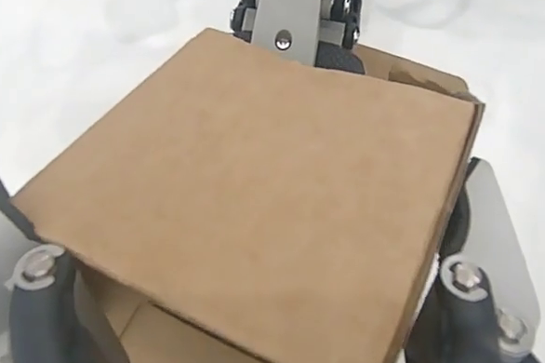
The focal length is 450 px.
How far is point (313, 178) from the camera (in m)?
0.097
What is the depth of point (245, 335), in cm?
8.2
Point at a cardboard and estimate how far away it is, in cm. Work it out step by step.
Position in the image: (256, 214)
Endpoints: (63, 152), (424, 285)
Span in pixels = sqrt((424 - 63)^2 + (285 - 152)^2) = 385 px
Actual span ≈ 8.4 cm
Depth = focal length * actual span / span in pixels = 450 * 8.4 / 385 = 9.8 cm
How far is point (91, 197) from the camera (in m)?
0.094
